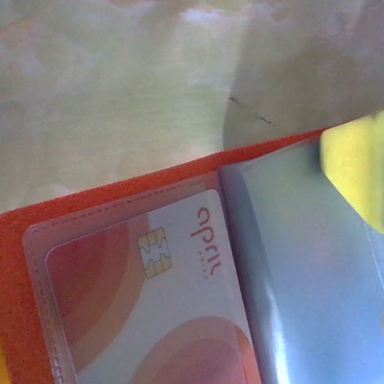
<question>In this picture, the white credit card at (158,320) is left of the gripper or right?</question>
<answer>Left for the white credit card at (158,320).</answer>
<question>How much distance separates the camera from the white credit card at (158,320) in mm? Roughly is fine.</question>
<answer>Somewhere near 96 mm.</answer>
